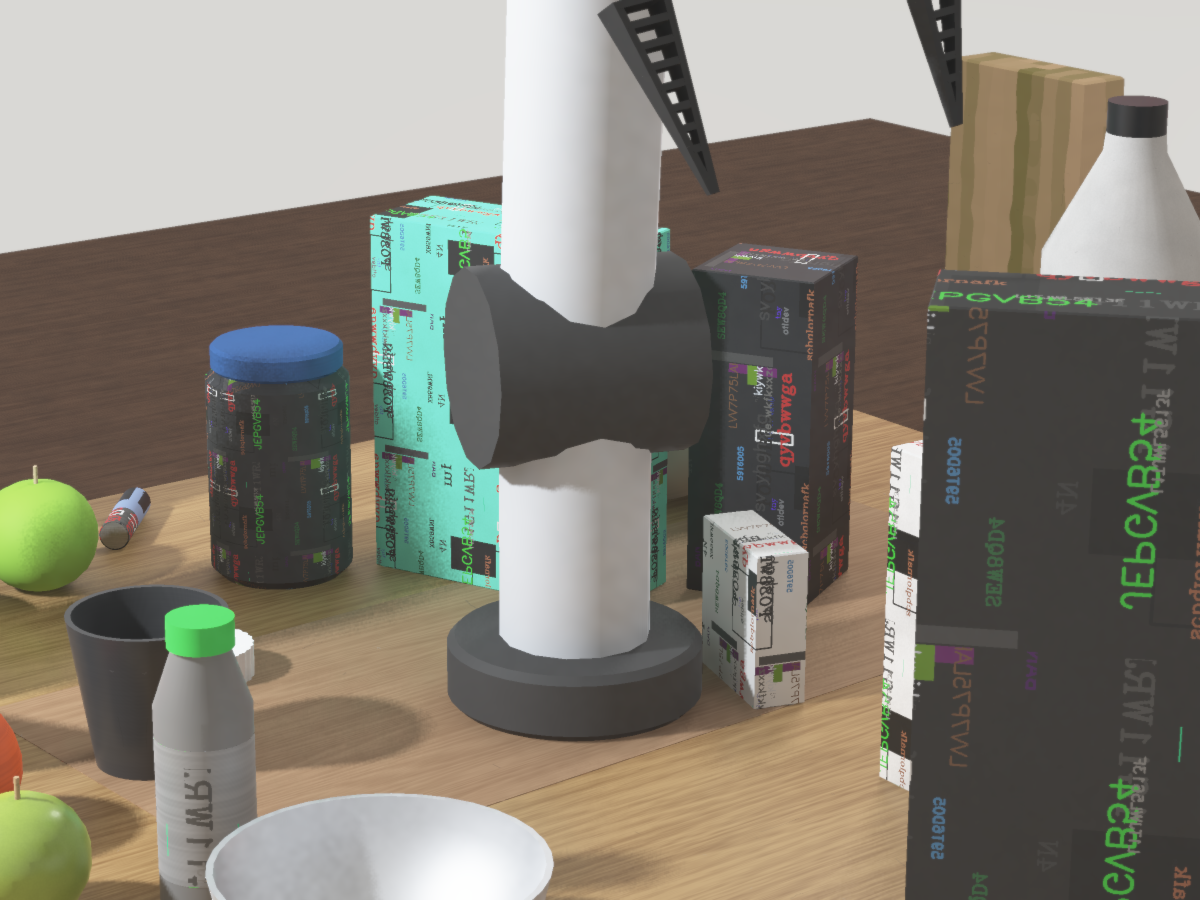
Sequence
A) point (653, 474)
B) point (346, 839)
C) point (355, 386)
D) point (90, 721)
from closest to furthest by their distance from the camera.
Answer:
point (346, 839)
point (90, 721)
point (653, 474)
point (355, 386)

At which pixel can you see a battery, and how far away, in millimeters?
[124,518], 1785 millimeters

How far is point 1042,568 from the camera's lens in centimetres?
115.8

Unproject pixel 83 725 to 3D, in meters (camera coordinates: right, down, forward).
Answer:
(-0.262, 0.140, 1.523)

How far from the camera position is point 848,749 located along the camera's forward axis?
59.05 inches

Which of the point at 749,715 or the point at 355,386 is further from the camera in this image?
the point at 355,386

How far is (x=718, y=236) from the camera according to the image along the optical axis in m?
6.615

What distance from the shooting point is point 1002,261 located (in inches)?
197.16

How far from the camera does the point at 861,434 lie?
2.015 metres

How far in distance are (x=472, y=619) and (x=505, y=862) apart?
0.989 feet

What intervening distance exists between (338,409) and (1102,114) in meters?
3.314

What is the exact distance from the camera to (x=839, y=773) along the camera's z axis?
1.471 metres

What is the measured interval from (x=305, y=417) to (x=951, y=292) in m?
0.611

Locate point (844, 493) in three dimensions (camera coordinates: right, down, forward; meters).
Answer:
(0.141, 0.025, 1.729)

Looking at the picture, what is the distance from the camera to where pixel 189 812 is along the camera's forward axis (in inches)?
51.19

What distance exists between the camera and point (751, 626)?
1539 mm

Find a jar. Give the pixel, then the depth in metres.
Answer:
(279, 457), 1.688 metres

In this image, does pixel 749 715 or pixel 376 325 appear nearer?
pixel 749 715

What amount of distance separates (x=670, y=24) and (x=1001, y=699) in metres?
0.293
